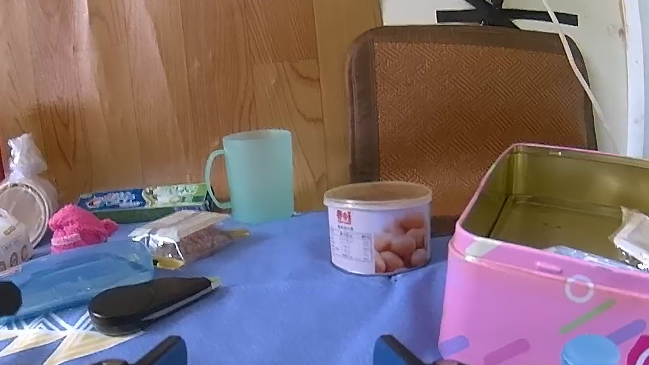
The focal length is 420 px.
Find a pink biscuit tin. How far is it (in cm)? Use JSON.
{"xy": [515, 305], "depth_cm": 16.0}
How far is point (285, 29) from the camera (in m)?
0.494
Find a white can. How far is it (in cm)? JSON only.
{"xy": [381, 220], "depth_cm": 28.5}
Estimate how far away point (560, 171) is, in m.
0.364
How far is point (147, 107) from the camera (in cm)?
55.4
